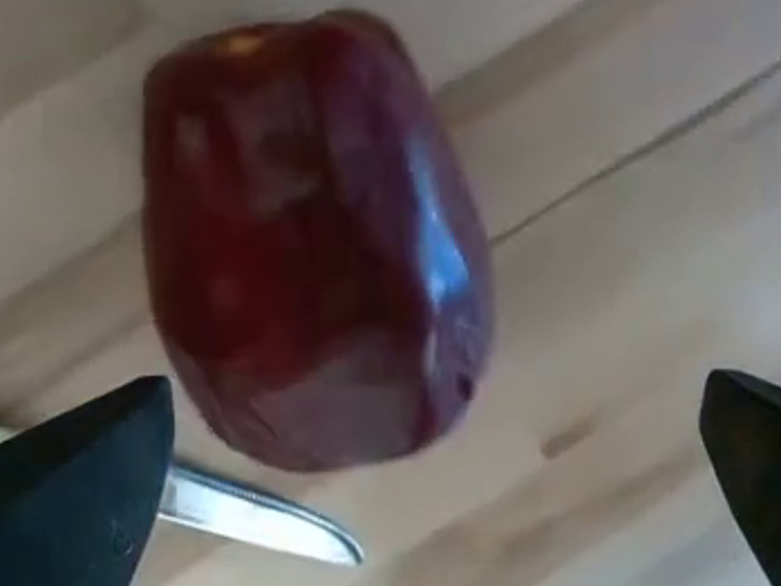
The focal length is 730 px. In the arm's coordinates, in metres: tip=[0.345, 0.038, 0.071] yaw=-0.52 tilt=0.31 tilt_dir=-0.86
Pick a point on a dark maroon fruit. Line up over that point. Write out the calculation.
Dark maroon fruit: pixel (314, 235)
Spot straight below the gripper: (425, 362)
Error right in the picture ≈ -0.017 m
Error up in the picture ≈ 0.023 m
Picture right, in the arm's axes = (cos(yaw), sin(yaw)) = (cos(-0.52), sin(-0.52)) = (0.868, -0.497)
Picture up, in the arm's axes = (-sin(yaw), cos(yaw)) = (0.497, 0.868)
Move = error right × picture right + error up × picture up = -0.017 × (0.868, -0.497) + 0.023 × (0.497, 0.868) = (-0.003, 0.028) m
New position = tip + move = (0.345, 0.038) + (-0.003, 0.028) = (0.342, 0.066) m
Length of the move = √((-0.003)² + 0.028²) = 0.028 m
Lined up before moving (within 0.02 m)? 0.028 ≥ 0.02, so no
